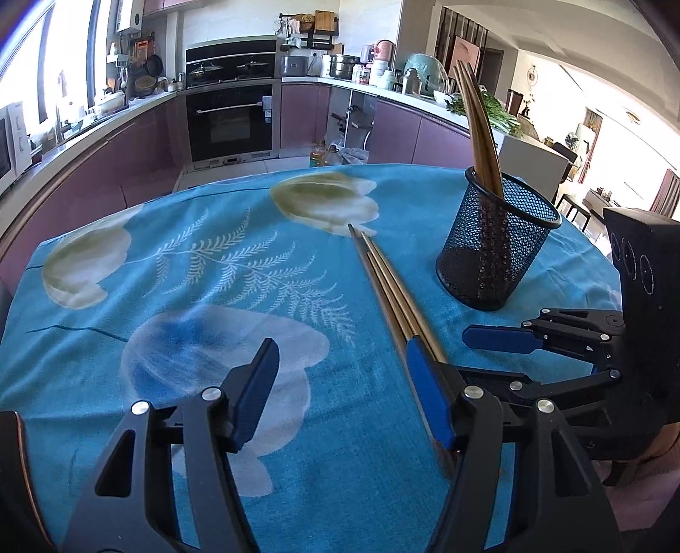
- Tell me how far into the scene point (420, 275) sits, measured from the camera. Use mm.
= 226
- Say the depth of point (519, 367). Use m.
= 0.163
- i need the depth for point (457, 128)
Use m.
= 0.760
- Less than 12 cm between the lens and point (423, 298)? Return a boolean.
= false
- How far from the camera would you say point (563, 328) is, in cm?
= 12.9
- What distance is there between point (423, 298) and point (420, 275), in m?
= 0.028
